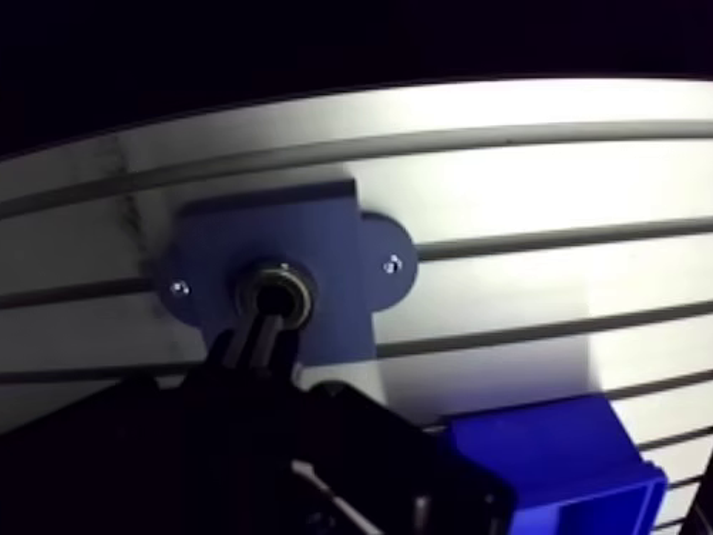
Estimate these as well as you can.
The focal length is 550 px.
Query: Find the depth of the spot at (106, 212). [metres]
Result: ~0.233 m
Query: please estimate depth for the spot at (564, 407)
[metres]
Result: ~0.276 m
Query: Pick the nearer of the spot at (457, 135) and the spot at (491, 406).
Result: the spot at (457, 135)
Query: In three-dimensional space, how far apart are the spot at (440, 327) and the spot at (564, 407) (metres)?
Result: ~0.089 m
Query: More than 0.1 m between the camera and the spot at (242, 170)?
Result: yes
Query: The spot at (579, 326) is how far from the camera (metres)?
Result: ~0.265 m
